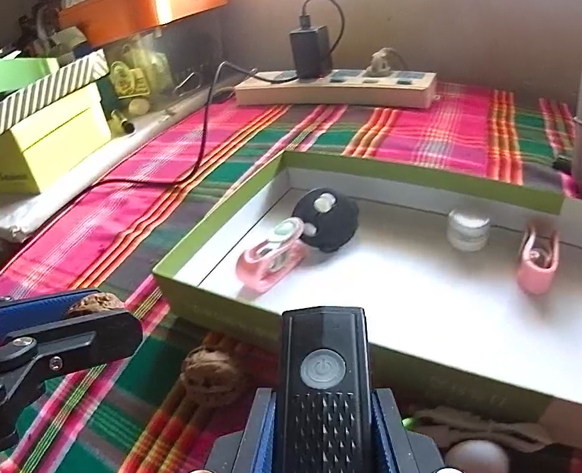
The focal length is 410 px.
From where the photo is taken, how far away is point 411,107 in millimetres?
444

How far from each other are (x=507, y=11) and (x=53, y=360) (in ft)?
1.996

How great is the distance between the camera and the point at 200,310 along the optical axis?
210 millimetres

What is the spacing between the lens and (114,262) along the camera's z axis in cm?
29.5

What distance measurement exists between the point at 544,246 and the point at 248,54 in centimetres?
62.0

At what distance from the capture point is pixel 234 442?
0.088 m

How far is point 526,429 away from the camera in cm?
12.7

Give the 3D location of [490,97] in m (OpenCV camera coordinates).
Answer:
(0.245, -0.184, 0.457)

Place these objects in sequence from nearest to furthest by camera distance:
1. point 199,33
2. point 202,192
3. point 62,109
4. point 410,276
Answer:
point 410,276 < point 202,192 < point 62,109 < point 199,33

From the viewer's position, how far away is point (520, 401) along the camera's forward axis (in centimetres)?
12.9

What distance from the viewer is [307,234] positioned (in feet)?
0.819

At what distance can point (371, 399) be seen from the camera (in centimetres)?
10.3

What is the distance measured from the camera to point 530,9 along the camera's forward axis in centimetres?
42.5

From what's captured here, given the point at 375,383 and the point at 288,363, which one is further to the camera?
the point at 375,383

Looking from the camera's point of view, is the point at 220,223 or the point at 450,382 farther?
the point at 220,223

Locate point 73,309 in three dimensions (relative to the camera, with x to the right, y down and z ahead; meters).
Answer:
(-0.086, 0.026, 0.144)

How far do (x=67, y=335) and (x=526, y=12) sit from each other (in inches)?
23.78

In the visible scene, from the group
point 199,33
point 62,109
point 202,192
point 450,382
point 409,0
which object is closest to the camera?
point 450,382

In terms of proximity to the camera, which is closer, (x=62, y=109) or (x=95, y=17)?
(x=62, y=109)

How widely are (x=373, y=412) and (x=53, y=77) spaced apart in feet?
1.719

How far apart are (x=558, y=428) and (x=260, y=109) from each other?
47.4cm

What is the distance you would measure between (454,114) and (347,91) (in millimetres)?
128

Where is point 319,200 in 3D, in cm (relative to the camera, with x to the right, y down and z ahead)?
(1.7, -2.3, 25.4)
